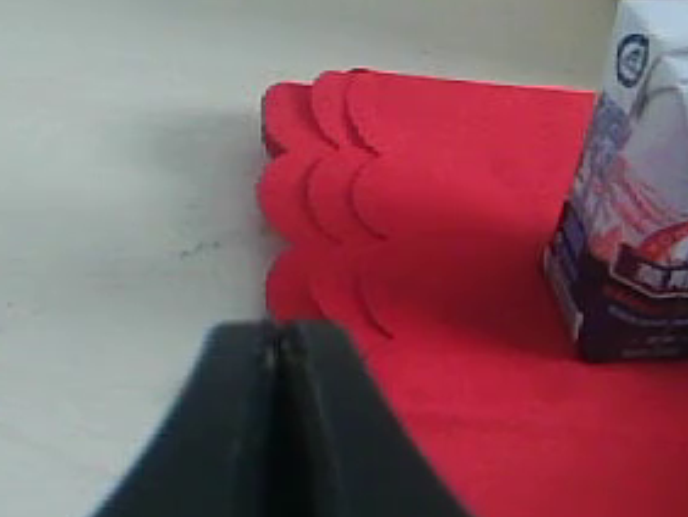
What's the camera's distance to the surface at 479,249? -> About 0.390 m from the camera.
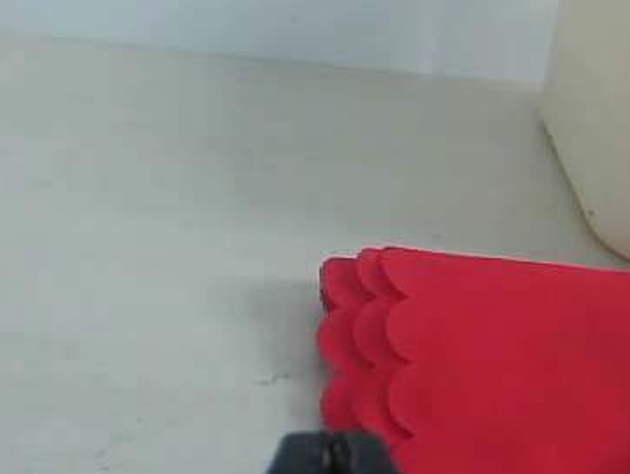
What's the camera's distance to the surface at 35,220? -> About 0.472 m from the camera.
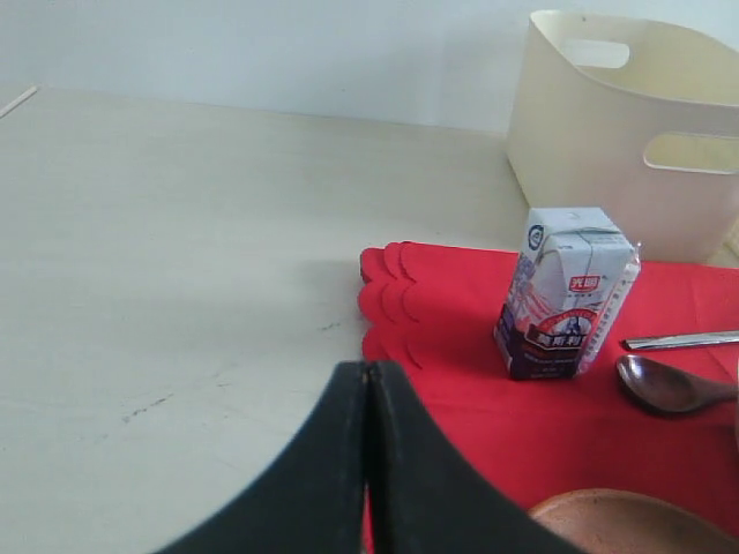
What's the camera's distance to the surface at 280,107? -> About 0.677 m from the camera.
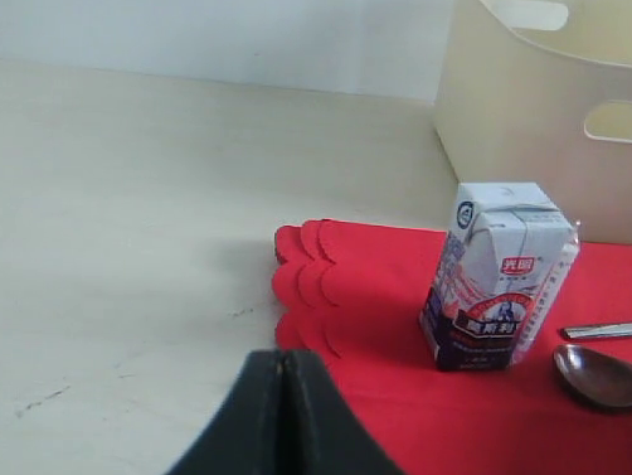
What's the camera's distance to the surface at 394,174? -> About 0.547 m from the camera.
